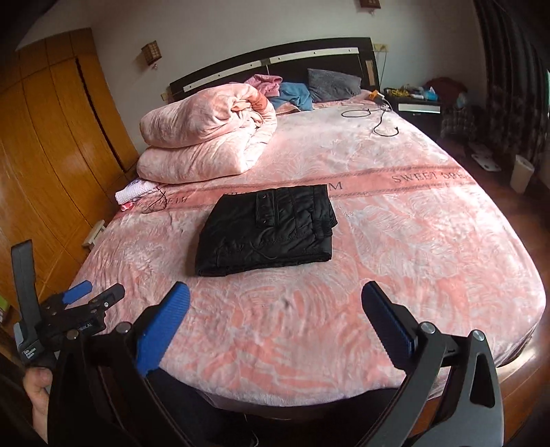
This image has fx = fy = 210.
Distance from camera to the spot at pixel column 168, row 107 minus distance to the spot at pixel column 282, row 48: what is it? -0.55 m
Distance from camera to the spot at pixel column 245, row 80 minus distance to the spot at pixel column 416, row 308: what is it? 1.27 m
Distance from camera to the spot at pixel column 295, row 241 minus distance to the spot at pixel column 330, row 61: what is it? -0.96 m
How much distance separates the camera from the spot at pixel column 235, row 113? 0.84 m
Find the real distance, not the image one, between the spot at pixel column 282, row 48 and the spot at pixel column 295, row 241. 1.86 m
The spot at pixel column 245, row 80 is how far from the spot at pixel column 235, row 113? 1.10 m
